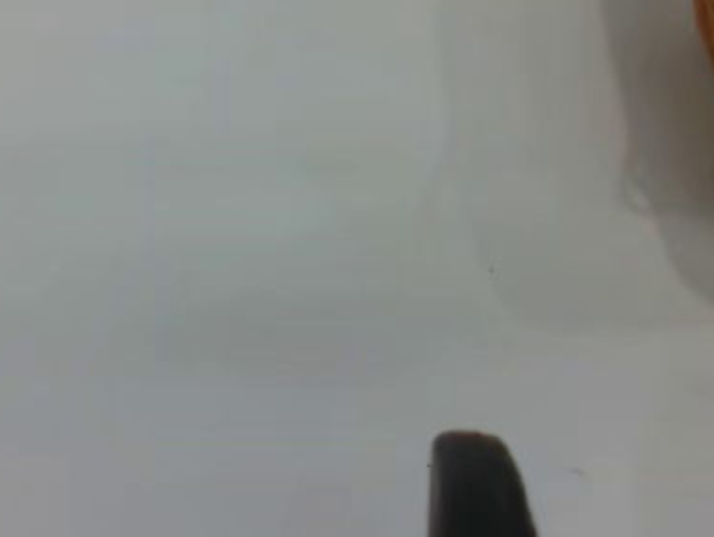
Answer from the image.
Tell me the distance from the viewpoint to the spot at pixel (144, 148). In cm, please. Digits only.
54.1
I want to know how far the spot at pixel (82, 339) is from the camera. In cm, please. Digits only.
49.7
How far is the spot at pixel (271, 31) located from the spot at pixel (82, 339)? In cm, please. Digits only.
18.5
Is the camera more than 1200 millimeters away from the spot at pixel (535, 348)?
No.
